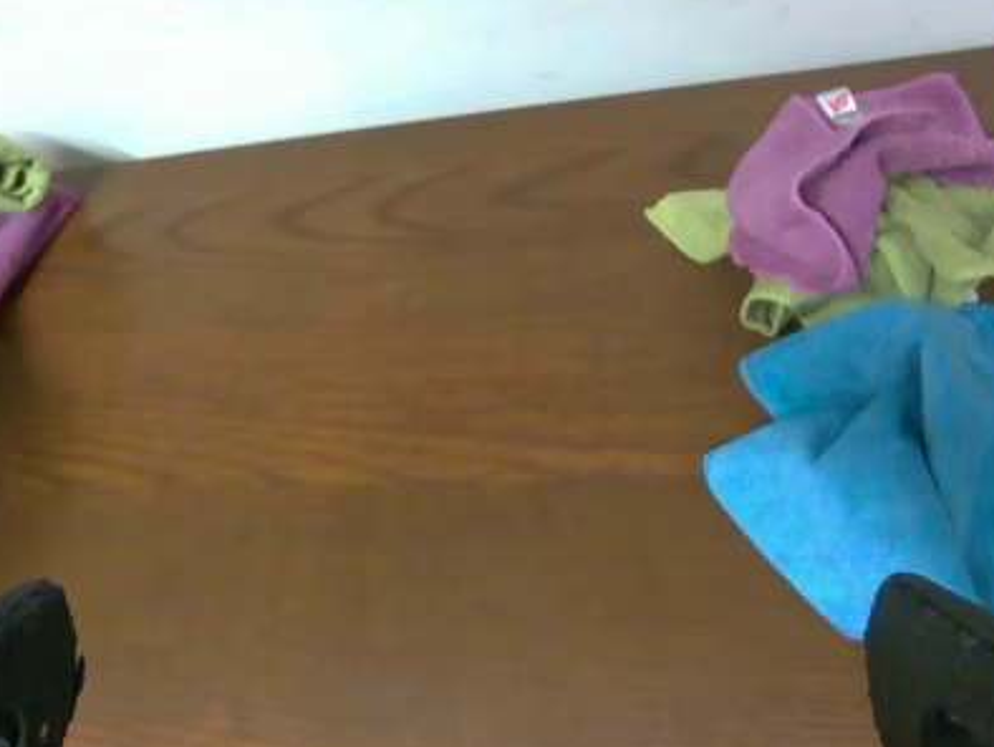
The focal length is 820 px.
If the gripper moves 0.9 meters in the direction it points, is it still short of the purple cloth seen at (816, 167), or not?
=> Nope
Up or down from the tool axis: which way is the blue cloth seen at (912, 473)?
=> Down
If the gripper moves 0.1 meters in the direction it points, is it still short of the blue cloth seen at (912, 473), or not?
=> Yep
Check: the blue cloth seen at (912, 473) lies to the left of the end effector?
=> Nope
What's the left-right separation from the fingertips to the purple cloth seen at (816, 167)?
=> 20.2 centimeters to the right
